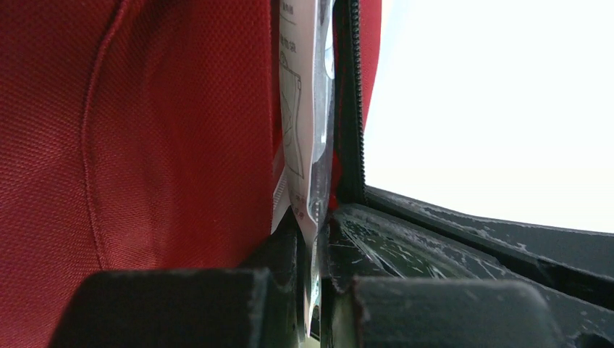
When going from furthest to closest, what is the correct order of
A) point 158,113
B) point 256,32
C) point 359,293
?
point 158,113, point 256,32, point 359,293

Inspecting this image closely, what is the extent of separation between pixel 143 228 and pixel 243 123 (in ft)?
0.195

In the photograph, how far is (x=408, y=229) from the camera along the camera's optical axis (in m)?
0.106

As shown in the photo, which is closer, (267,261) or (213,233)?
(267,261)

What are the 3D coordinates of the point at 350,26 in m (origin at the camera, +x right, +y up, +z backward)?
(0.012, 0.044, -0.093)

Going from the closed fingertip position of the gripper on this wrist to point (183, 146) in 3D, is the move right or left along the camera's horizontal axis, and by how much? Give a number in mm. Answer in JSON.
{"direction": "left", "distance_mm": 43}

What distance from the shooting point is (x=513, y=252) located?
0.099m

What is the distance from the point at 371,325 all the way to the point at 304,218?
2.85 inches

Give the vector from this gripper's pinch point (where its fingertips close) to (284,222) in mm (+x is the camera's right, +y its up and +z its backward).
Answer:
(-10, 2, 38)

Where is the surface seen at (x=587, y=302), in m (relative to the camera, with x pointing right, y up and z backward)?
(0.080, -0.037, -0.090)

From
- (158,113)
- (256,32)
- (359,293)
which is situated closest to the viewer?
(359,293)

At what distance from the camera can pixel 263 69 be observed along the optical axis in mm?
84

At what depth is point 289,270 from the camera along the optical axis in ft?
0.249

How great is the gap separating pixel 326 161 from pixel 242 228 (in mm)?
37

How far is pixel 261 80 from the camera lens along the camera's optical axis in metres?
0.085

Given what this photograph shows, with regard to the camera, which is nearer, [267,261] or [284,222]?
[267,261]

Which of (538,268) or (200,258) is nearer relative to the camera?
(538,268)

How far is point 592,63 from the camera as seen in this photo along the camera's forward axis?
21.08 inches

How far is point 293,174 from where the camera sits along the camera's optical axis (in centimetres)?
10.3

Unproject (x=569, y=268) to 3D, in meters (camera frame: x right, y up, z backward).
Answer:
(0.078, -0.029, -0.094)

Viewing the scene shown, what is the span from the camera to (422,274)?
3.93 inches

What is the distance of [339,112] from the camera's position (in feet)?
0.346

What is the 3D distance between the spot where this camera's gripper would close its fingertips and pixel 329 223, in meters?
0.039

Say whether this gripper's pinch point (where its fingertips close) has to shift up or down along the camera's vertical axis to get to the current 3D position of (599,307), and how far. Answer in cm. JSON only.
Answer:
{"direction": "down", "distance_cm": 1.9}

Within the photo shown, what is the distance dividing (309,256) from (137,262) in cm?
6.9

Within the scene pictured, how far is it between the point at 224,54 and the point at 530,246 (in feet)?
0.361

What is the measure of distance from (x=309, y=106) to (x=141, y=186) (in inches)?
2.59
